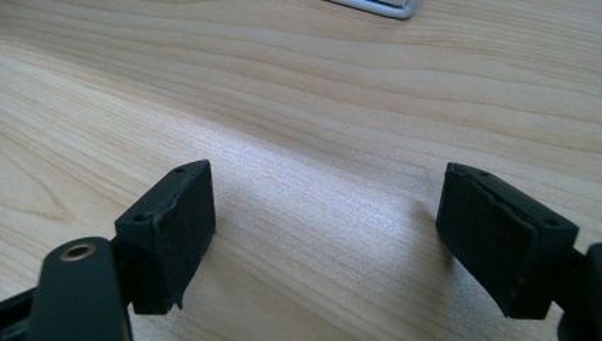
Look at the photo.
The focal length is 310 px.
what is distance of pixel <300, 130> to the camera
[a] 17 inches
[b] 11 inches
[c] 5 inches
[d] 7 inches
[c] 5 inches

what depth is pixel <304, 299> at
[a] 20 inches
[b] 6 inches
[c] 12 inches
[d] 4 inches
[d] 4 inches

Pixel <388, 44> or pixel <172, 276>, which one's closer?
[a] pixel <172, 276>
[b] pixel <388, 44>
[a] pixel <172, 276>

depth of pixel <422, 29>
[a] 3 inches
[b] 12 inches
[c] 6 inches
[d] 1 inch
[c] 6 inches

